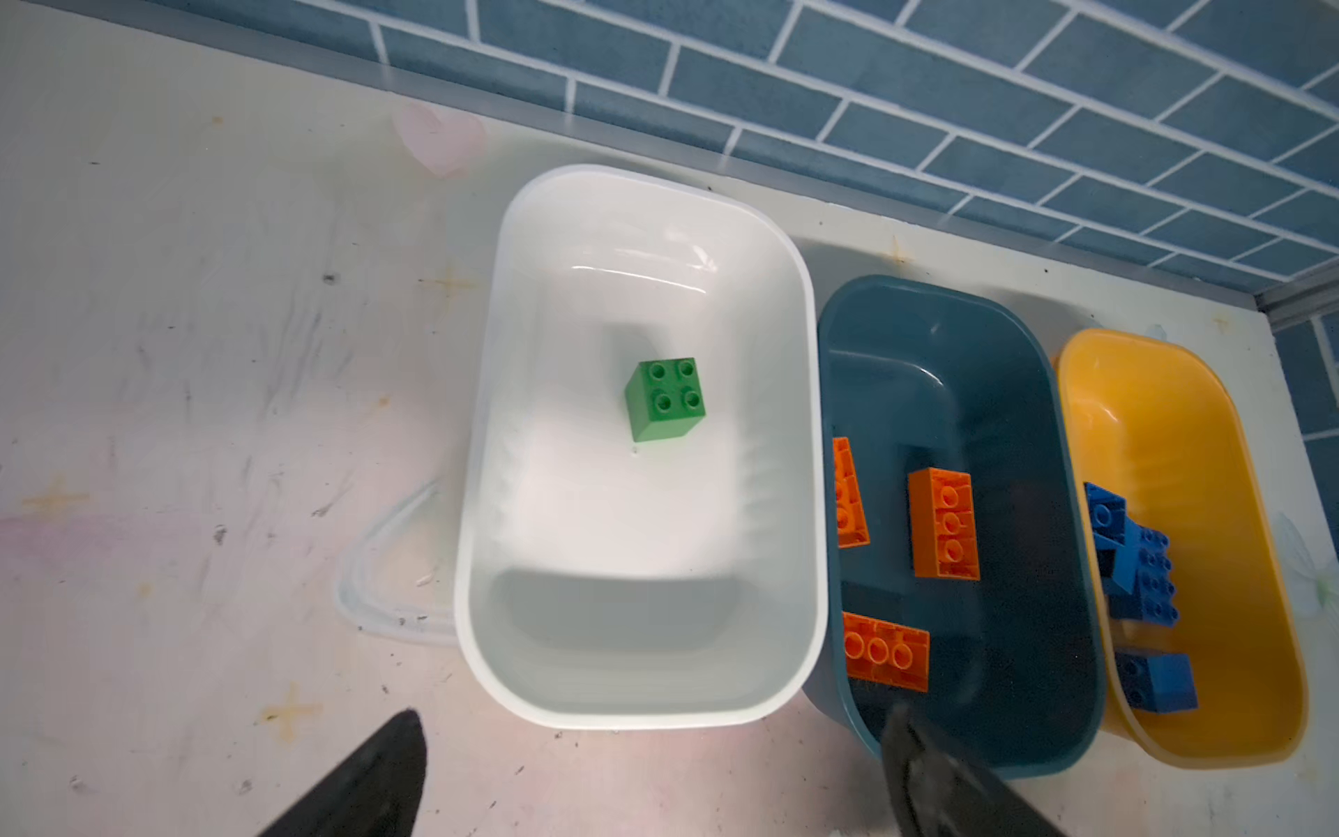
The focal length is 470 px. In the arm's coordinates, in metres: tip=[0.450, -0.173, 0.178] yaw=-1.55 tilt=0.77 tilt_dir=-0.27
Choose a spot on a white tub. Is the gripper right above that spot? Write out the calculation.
White tub: pixel (644, 565)
Going straight down, the gripper lands at: (562, 643)
Error right in the image ≈ 0.044 m
Error up in the image ≈ 0.038 m
Image right, in the arm's axes = (cos(yaw), sin(yaw)) = (cos(-1.55), sin(-1.55)) = (0.021, -1.000)
Image up, in the arm's axes = (-sin(yaw), cos(yaw)) = (1.000, 0.021)
Move = error right × image right + error up × image up = 0.044 × (0.021, -1.000) + 0.038 × (1.000, 0.021) = (0.039, -0.043) m
Target = tip + move = (0.450, -0.173) + (0.039, -0.043) = (0.489, -0.216) m
Distance to move = √(0.039² + (-0.043)²) = 0.058 m
Lined up (within 0.02 m)? 0.058 ≥ 0.02, so no
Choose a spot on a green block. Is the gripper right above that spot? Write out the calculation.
Green block: pixel (662, 393)
Going straight down, the gripper lands at: (562, 643)
Error right in the image ≈ 0.041 m
Error up in the image ≈ 0.116 m
Image right, in the arm's axes = (cos(yaw), sin(yaw)) = (cos(-1.55), sin(-1.55)) = (0.021, -1.000)
Image up, in the arm's axes = (-sin(yaw), cos(yaw)) = (1.000, 0.021)
Move = error right × image right + error up × image up = 0.041 × (0.021, -1.000) + 0.116 × (1.000, 0.021) = (0.117, -0.039) m
Target = tip + move = (0.450, -0.173) + (0.117, -0.039) = (0.567, -0.212) m
Distance to move = √(0.117² + (-0.039)²) = 0.123 m
Lined up (within 0.02 m)? 0.123 ≥ 0.02, so no
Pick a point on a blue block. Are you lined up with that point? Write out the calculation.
Blue block: pixel (1155, 675)
Going straight down, the gripper lands at: (562, 643)
Error right in the image ≈ 0.371 m
Error up in the image ≈ -0.025 m
Image right, in the arm's axes = (cos(yaw), sin(yaw)) = (cos(-1.55), sin(-1.55)) = (0.021, -1.000)
Image up, in the arm's axes = (-sin(yaw), cos(yaw)) = (1.000, 0.021)
Move = error right × image right + error up × image up = 0.371 × (0.021, -1.000) + (-0.025) × (1.000, 0.021) = (-0.017, -0.372) m
Target = tip + move = (0.450, -0.173) + (-0.017, -0.372) = (0.433, -0.545) m
Distance to move = √((-0.017)² + (-0.372)²) = 0.372 m
Lined up (within 0.02 m)? 0.372 ≥ 0.02, so no
